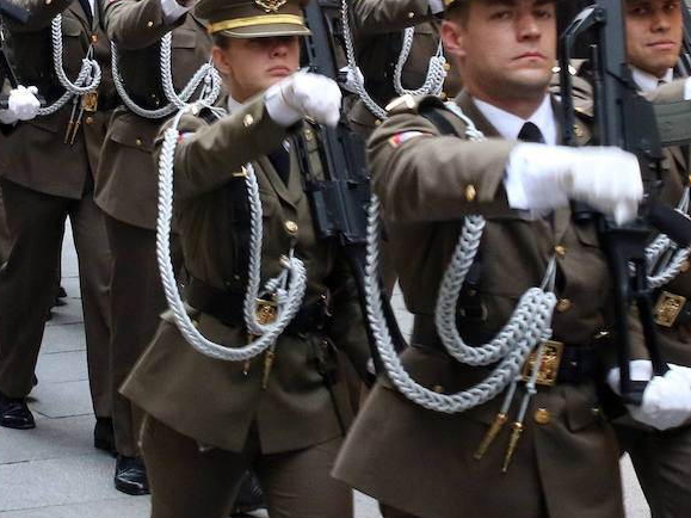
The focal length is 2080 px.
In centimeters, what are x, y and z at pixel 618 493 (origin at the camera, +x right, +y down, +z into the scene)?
(53, 45, 408)

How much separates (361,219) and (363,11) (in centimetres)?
285

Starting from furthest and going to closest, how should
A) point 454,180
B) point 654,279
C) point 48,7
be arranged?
point 48,7 → point 654,279 → point 454,180

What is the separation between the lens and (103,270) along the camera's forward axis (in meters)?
7.90

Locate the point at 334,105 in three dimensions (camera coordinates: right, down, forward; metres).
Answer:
(-0.02, -0.31, 4.24)

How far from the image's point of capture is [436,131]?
391cm

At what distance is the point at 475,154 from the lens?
11.6 ft

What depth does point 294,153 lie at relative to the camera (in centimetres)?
491

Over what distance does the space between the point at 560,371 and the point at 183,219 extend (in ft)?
3.88

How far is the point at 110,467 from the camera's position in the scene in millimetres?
7697

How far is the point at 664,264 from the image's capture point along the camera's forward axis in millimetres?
4929

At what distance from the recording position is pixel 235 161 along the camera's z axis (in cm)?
445

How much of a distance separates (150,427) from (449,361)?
1.05m

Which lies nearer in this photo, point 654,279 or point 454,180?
point 454,180

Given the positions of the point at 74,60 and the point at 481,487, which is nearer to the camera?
the point at 481,487

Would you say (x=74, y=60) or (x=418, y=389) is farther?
(x=74, y=60)

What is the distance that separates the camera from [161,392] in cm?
484

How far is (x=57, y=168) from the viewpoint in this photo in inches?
320

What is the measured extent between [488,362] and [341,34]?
14.3ft

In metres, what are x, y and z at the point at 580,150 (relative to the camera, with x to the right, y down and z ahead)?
(0.38, -0.17, 3.36)

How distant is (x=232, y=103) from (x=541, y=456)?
1535mm

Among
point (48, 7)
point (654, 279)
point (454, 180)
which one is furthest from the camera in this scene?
point (48, 7)

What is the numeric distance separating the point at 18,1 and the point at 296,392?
135 inches
